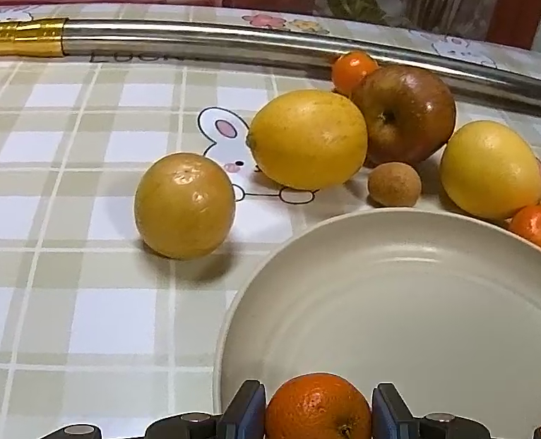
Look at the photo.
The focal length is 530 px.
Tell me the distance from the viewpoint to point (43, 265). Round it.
23 centimeters.
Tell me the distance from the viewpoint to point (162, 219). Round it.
22 centimeters.
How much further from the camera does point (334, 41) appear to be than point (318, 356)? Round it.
19 centimeters.
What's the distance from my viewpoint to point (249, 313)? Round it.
19 centimeters.
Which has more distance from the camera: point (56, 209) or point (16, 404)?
Point (56, 209).
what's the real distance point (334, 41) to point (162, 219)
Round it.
24 centimeters.
